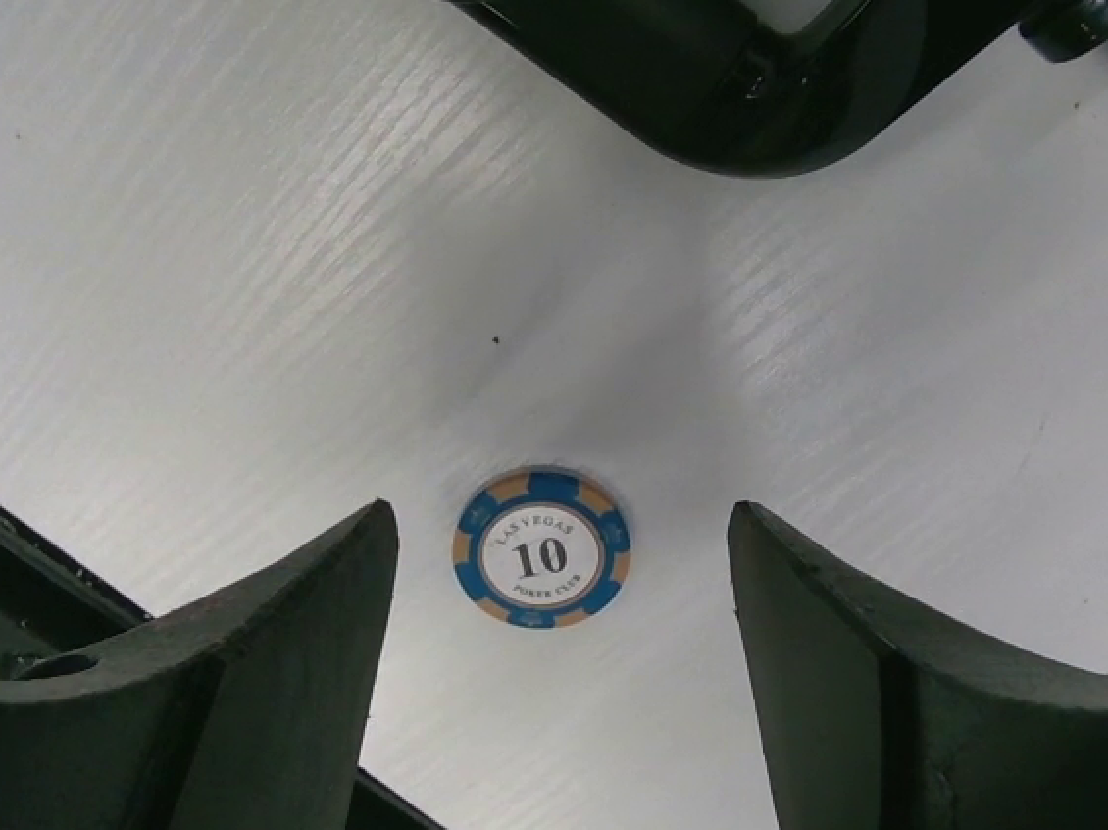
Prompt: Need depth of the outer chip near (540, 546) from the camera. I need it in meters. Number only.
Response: 0.174

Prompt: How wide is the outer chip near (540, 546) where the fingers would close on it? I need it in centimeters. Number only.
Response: 3.9

